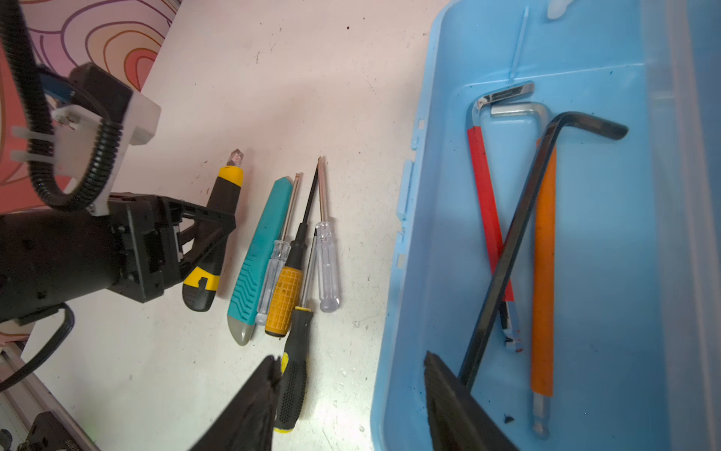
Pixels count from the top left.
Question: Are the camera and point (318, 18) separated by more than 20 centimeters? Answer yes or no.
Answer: Yes.

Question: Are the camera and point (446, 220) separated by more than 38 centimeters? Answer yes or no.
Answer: No.

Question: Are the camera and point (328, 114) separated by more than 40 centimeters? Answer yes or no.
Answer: No.

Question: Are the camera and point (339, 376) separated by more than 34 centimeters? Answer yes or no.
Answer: No.

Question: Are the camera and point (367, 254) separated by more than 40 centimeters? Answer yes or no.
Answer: No.

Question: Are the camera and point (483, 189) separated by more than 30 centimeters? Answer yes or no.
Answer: No.

